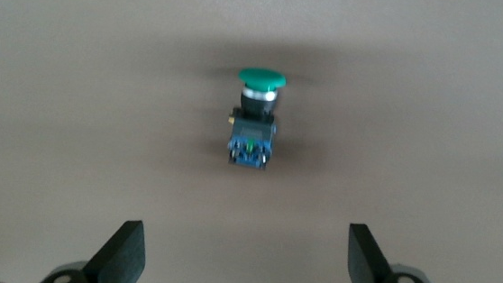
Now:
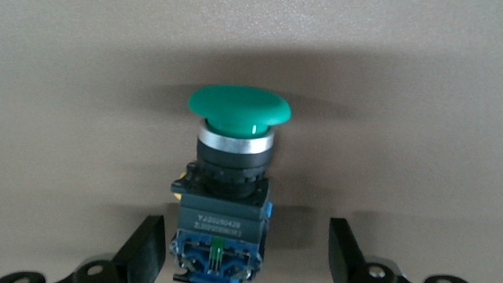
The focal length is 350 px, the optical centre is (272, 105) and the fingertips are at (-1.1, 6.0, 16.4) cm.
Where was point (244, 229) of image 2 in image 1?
[263, 135]
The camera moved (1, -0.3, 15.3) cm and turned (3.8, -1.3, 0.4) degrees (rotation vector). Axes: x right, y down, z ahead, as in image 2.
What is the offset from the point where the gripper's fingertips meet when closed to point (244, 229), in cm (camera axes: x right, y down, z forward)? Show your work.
Match in image 1: (263, 135)
Lens distortion: small
With the camera's turn undone = (263, 135) rotated by (-3.8, 1.3, -0.4) degrees = (271, 159)
Disparity in y = 159 - 229 = -70 px
Pixels from centre = 159 - 105 = 54 px
Depth = (focal length * move down - pixels from centre * move ahead) / disparity = (350 * (-0.3) - 54 * 15.3) / (-70) = (-105 - 826.2) / (-70) = -931.2 / (-70) = 13.3 cm
Right of the camera = (x - centre x) * depth / focal length = (244 - 272) * 13.3 / 350 = -1.1 cm
Down from the camera = (y - centre y) * depth / focal length = (229 - 105) * 13.3 / 350 = 4.7 cm
From the fingertips = (right, down, depth) - fingertips = (-1.1, 4.7, 13.3) - (-1.1, 6.0, 16.4) = (0.0, -1.3, -3.1) cm
If I closed now, would that point be between the fingertips? maybe
